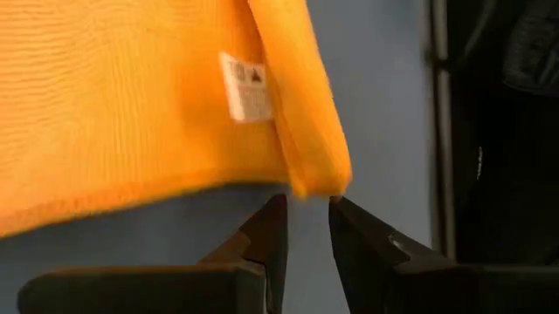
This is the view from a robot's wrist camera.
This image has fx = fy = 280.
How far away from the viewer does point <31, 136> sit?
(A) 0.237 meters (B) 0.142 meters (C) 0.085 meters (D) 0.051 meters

C

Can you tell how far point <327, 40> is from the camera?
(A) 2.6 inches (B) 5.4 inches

B

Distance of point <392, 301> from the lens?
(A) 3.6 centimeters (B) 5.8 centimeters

B

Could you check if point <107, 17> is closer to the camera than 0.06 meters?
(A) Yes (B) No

B

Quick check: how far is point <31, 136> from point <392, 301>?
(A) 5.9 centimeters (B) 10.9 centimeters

B

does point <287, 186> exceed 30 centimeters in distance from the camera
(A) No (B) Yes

A

